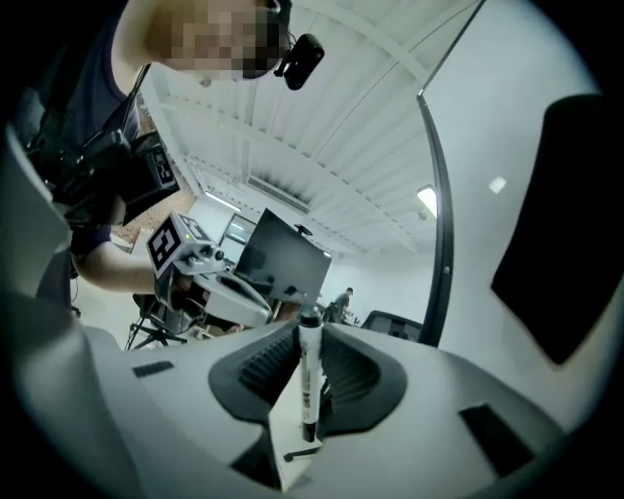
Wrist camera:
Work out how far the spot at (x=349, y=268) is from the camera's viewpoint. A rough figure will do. roughly 4.8 meters
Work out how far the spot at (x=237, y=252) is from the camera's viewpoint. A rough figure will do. roughly 4.1 meters
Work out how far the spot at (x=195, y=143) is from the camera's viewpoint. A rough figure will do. roughly 2.3 meters
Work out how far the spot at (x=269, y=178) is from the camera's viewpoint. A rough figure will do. roughly 2.9 meters
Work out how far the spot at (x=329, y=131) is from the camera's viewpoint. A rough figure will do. roughly 1.5 meters
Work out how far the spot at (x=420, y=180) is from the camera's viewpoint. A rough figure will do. roughly 1.6 meters
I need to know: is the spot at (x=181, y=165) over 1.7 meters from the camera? yes
